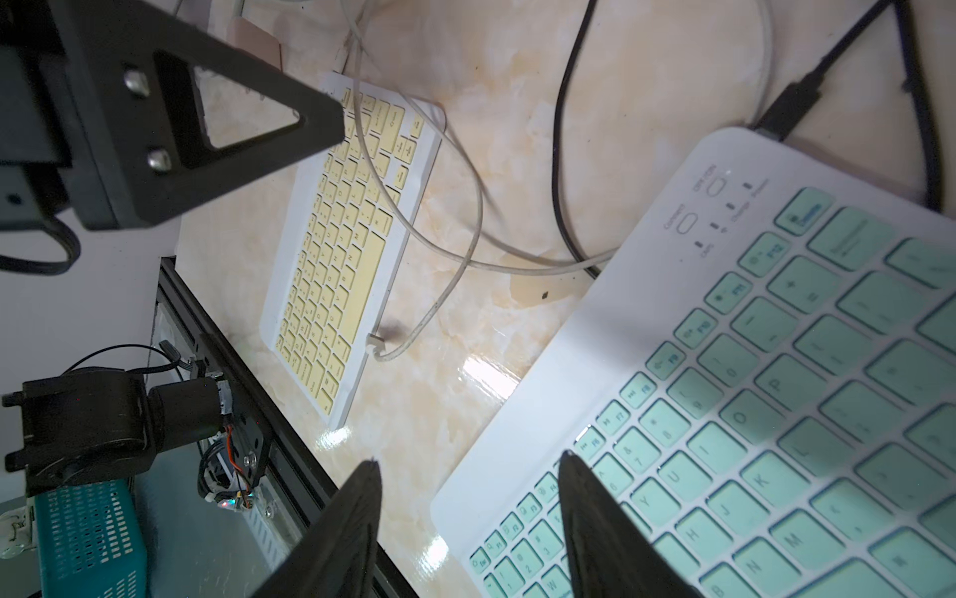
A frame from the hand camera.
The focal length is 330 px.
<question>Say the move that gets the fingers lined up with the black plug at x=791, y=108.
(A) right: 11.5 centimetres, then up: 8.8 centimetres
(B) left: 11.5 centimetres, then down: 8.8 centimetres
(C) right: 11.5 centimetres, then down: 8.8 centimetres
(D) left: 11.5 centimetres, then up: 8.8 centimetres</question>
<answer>(A)</answer>
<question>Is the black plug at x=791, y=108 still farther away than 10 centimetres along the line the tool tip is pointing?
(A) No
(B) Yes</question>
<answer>(A)</answer>
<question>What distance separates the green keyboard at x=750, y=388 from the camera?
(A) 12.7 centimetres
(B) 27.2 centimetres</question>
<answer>(A)</answer>
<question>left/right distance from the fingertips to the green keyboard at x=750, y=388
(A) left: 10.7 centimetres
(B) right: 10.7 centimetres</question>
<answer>(B)</answer>
